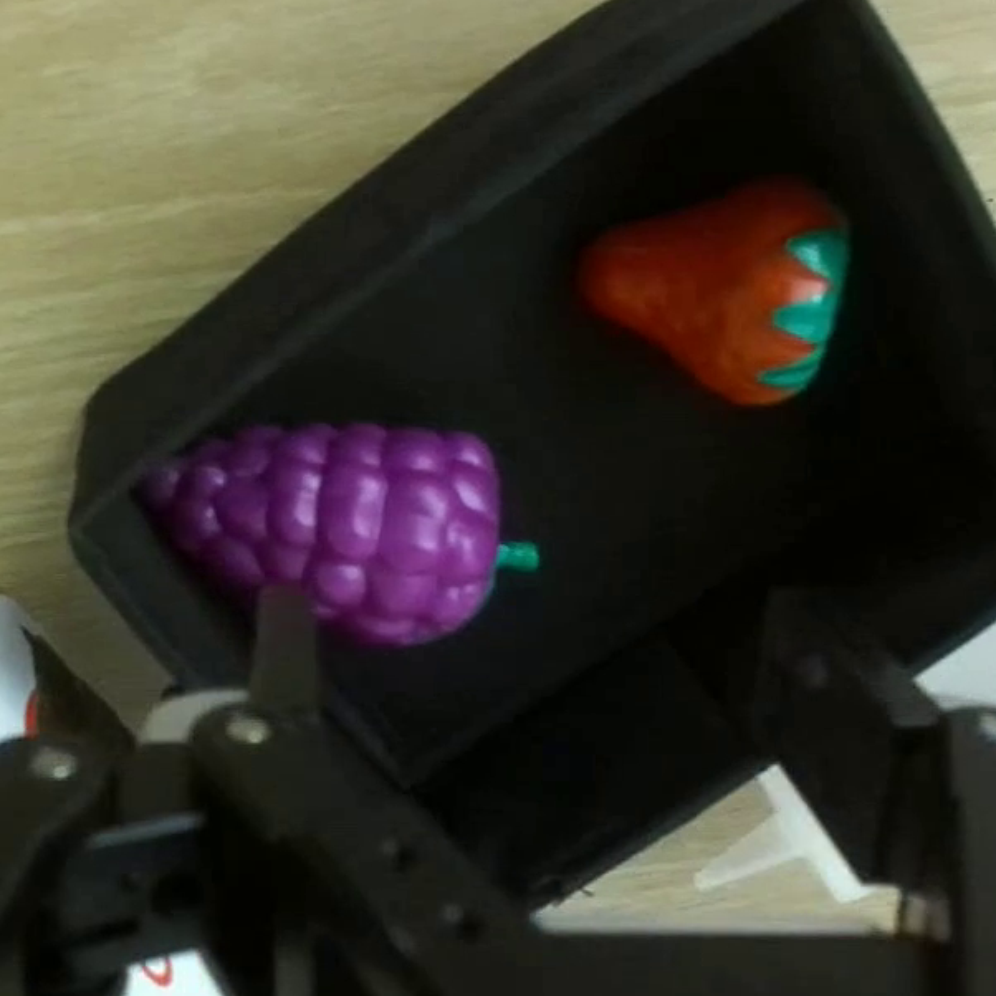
<question>Checking: how far is the purple grapes from my camera right now?
A. 48.6 cm
B. 24.3 cm</question>
<answer>B</answer>
<question>How far should the jaws open to grab the strawberry?
A. 4.2 cm
B. 1.9 cm</question>
<answer>A</answer>
<question>How far back from the lens is the box?
A. 20.9 cm
B. 35.5 cm
C. 12.3 cm
D. 60.4 cm</question>
<answer>A</answer>
